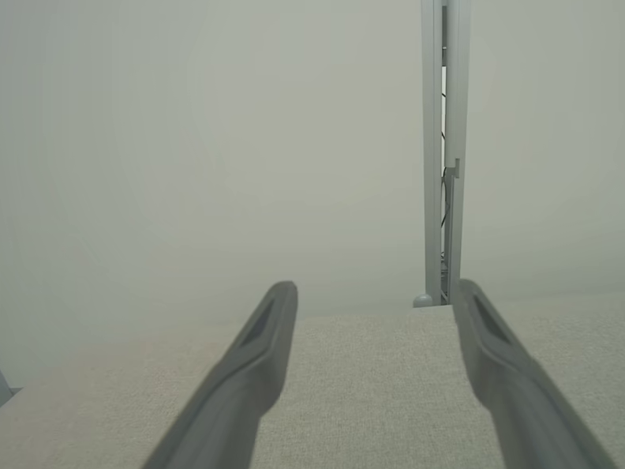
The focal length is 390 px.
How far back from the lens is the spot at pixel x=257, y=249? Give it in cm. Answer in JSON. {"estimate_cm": 76.5}
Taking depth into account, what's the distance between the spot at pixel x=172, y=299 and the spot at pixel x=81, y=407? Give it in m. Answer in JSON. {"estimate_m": 0.448}
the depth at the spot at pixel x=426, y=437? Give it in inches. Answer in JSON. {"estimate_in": 10.3}
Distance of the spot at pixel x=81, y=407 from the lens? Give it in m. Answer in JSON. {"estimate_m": 0.384}
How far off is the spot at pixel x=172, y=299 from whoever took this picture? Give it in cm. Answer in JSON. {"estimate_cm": 82.6}
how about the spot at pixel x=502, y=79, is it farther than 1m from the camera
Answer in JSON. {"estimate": false}
